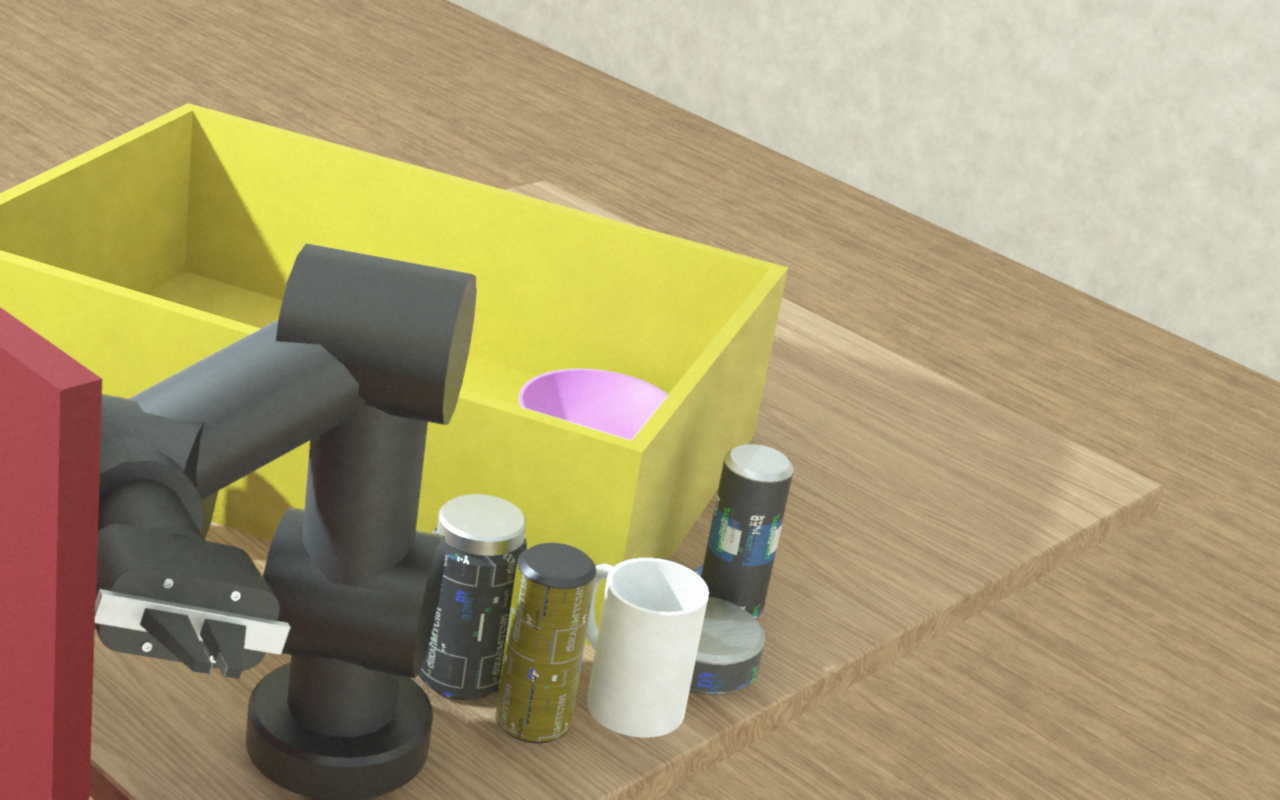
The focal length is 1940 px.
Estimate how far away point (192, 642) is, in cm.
90.0
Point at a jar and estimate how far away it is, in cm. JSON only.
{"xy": [474, 595], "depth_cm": 131.4}
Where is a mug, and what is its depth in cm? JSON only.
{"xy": [645, 645], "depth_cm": 131.9}
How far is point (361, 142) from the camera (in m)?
4.735
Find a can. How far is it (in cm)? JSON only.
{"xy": [746, 525], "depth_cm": 145.7}
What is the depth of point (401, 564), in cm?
120.2
